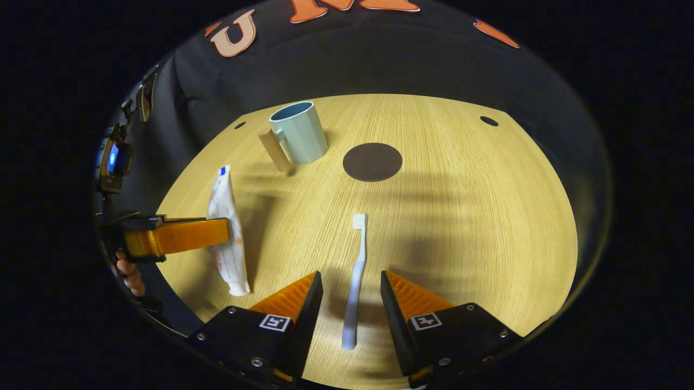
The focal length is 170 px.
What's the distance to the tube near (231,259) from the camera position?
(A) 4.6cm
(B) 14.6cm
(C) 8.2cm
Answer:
(B)
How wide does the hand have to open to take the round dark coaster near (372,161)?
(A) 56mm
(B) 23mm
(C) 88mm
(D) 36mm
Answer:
(C)
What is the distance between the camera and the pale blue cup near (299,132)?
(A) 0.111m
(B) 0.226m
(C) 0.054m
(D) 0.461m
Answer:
(B)
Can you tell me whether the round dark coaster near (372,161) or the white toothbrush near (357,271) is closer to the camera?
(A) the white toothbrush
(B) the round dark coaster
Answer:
(A)
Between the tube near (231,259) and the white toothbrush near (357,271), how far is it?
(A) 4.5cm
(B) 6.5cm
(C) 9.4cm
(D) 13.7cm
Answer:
(D)
